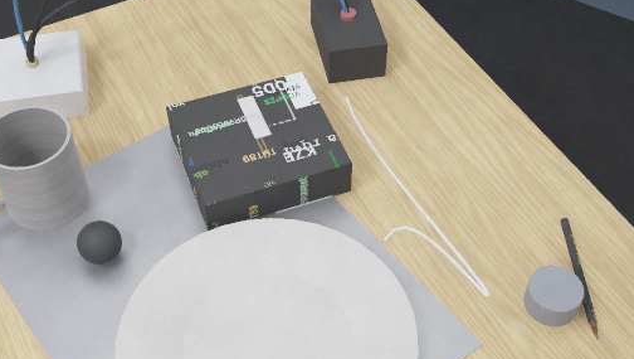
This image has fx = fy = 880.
Input: What distance is the plate @ 266,352 from the camera at? Roughly is fine.
Output: About 750 mm from the camera.
Input: Say the depth of the ball @ 98,242. Roughly is fine.
Output: It's 786 mm away.
Input: What depth would a depth sensor at the camera report for the surface at 389,336? Roughly is fine.
Output: It's roughly 750 mm from the lens.
Input: Tell me the distance from the camera to the surface at 630,124. Roughly is fine.
Output: Close to 2036 mm.
Input: Relative to the surface at 76,122, how far back does the surface at 610,194 sit? Roughly is fine.
Output: Estimated 965 mm.
Input: i need the depth for the surface at 50,122
Roughly is fine.
Output: Its depth is about 833 mm.
Input: I'm wondering how far the plate @ 266,352 is from the surface at 345,30. Roughly is fine.
Output: Just about 376 mm.
